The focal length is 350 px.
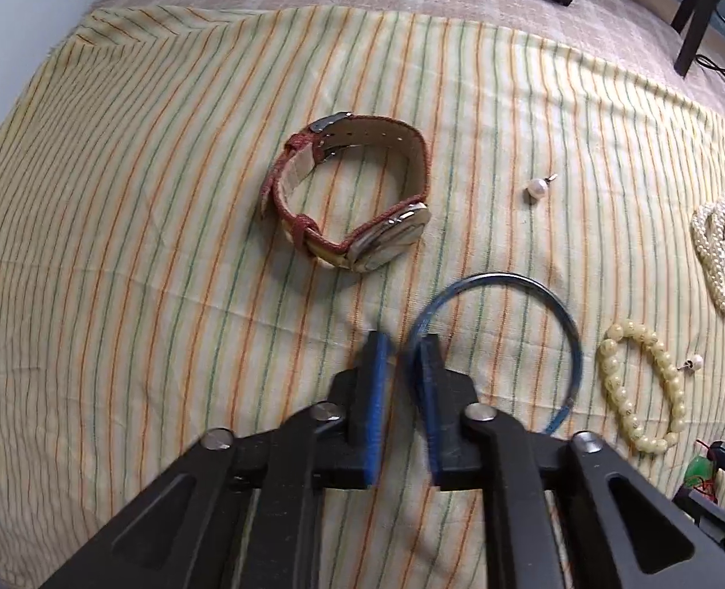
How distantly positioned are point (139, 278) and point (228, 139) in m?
0.068

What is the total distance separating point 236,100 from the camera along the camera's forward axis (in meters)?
0.136

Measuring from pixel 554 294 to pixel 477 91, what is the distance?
3.96 inches

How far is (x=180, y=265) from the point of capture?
0.123 metres

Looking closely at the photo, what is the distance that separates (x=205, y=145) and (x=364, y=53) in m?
0.087

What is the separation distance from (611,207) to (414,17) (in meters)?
0.147

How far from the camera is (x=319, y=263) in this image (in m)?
0.125

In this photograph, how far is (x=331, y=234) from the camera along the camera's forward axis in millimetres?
128

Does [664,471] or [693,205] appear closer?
[664,471]

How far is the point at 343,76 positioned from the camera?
0.140m

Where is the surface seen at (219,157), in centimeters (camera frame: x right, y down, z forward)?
(-6.1, -5.5, 13.0)

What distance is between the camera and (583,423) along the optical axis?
0.116 meters

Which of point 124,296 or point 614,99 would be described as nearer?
point 124,296

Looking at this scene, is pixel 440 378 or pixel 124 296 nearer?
pixel 440 378

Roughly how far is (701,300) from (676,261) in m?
0.029

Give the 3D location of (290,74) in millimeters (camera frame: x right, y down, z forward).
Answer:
(-36, -100, 139)

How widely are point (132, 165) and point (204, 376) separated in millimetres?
99

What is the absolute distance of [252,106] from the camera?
0.135m

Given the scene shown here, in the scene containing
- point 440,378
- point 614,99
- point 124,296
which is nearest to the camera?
point 440,378

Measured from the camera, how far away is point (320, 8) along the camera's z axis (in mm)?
141

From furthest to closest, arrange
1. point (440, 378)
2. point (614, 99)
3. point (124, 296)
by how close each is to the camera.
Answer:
point (614, 99) > point (124, 296) > point (440, 378)

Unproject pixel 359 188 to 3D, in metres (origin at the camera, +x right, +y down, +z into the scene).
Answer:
(-0.002, -0.041, 0.131)

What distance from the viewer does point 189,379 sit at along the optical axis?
0.384 feet
